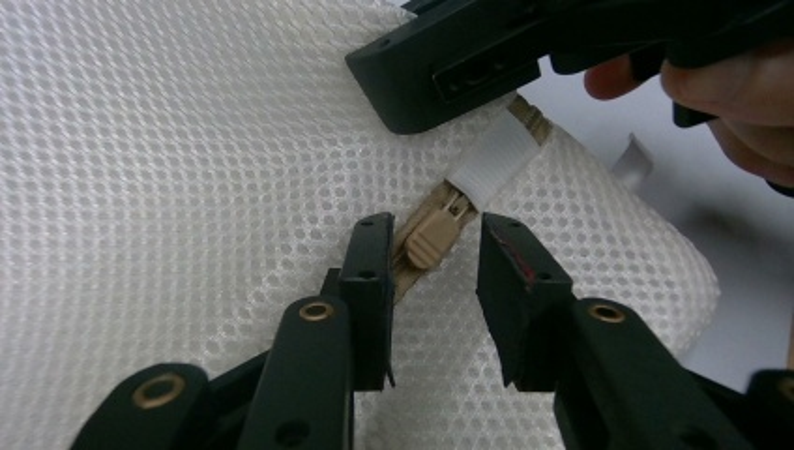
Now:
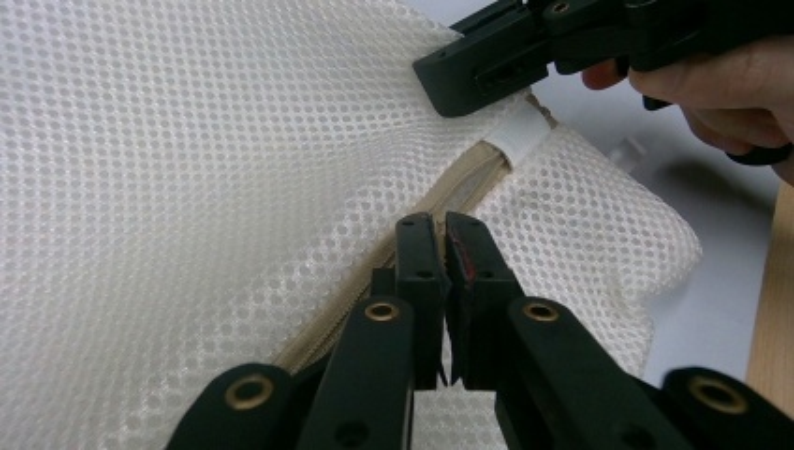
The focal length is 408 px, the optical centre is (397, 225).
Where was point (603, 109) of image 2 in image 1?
[605, 132]
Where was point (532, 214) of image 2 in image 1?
hidden
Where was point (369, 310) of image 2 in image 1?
on the gripper
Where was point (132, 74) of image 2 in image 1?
[17, 93]
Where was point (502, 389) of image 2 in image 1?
on the gripper
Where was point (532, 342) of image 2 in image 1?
on the gripper
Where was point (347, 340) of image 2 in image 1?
on the gripper
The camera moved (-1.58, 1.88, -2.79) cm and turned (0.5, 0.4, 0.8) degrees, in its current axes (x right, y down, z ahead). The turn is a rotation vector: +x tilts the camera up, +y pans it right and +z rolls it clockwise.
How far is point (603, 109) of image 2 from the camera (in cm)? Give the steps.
Match in image 1: (605, 132)
Lens distortion: small
Corrected for the turn = (605, 132) rotated by (-0.5, -0.4, -0.8) degrees = (600, 133)
Disparity in y = 133 - 109 = 24 px
Pixels from centre = 133 - 225 = -92 px
Depth = (focal length * move down - pixels from centre * move ahead) / disparity = (408 * 1.88 - (-92) * (-2.79)) / 24 = (767.04 - 256.68) / 24 = 510.36 / 24 = 21.3 cm
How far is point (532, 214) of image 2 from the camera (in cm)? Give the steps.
Match in image 1: hidden, so can't triangulate
Depth by eye: about 13.3 cm
